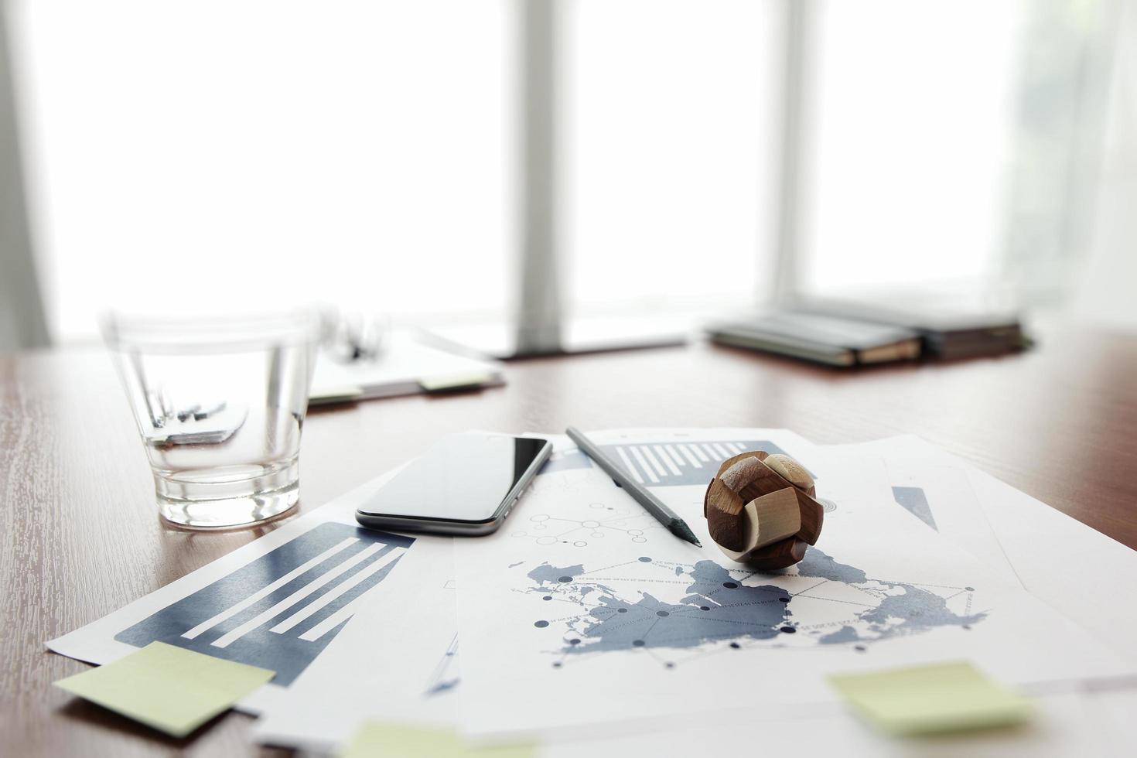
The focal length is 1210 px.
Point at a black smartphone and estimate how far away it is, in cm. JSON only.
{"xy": [459, 484], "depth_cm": 69.6}
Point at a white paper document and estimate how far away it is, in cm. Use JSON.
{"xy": [714, 612], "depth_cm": 54.8}
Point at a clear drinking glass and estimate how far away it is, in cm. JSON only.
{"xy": [220, 411], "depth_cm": 62.7}
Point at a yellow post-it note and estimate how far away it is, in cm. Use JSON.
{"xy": [167, 685], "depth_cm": 49.9}
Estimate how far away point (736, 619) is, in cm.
54.1
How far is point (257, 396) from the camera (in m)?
0.631
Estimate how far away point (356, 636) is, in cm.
53.3
